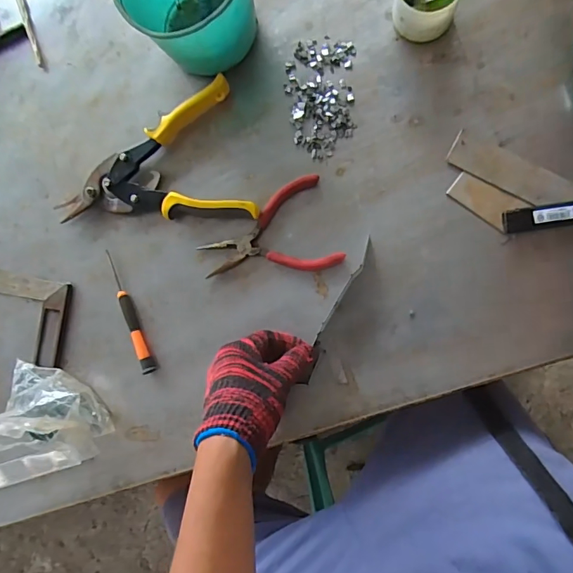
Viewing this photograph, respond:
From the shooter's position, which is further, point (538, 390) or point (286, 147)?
point (538, 390)

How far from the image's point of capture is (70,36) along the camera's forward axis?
54.9 cm

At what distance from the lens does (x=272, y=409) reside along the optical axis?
0.39m

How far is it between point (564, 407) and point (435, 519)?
91.2 centimetres

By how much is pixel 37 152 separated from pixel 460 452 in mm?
587

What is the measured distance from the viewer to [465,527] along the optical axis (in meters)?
0.43

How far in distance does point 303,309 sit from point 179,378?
0.16 m

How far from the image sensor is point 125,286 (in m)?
0.52

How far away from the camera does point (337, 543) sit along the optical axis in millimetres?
487

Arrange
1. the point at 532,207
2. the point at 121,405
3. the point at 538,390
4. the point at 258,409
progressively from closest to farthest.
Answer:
the point at 258,409 < the point at 532,207 < the point at 121,405 < the point at 538,390

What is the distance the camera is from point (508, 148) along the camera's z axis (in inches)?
18.66

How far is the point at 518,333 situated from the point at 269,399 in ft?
0.87

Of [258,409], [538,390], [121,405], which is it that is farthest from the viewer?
[538,390]

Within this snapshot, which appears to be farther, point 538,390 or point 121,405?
point 538,390

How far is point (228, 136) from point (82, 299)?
9.85 inches

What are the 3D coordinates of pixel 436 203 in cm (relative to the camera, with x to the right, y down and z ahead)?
(15.7, -8.6, 48.0)

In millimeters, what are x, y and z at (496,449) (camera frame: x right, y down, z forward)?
(216, 167, 472)

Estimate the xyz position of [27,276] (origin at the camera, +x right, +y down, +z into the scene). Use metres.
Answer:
(-0.299, -0.012, 0.530)

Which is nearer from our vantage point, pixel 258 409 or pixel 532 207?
pixel 258 409

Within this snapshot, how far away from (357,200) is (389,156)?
0.189ft

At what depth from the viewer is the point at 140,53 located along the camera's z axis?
0.53 meters

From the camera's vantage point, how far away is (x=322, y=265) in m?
0.48

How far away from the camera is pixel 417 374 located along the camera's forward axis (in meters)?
0.47
